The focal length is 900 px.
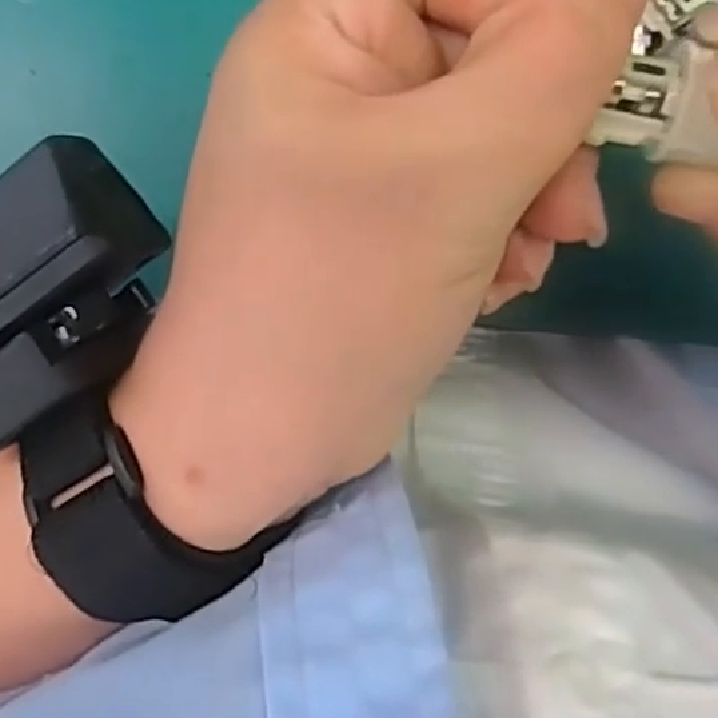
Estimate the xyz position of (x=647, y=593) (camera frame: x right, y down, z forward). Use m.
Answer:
(0.054, 0.044, 0.188)

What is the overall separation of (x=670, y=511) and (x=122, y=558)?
157 millimetres

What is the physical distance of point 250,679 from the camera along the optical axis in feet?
0.49

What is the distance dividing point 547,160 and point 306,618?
85 millimetres

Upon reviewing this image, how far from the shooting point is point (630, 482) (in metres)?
0.27

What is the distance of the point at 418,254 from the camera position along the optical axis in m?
0.15

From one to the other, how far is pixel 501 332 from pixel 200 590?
0.17 meters

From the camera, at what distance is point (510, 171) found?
0.471 feet

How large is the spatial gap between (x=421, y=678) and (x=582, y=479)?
0.13 metres

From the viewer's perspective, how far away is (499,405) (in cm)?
27.8

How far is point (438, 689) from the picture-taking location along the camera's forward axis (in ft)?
0.49

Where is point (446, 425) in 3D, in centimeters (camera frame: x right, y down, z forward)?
(2.3, 1.8, 26.7)

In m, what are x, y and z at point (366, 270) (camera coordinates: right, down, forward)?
(0.000, -0.015, 0.146)

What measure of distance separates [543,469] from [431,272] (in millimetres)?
132

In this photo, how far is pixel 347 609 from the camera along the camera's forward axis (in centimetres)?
15.9

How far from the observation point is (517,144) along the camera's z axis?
14.2 cm

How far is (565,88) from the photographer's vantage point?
0.461 ft
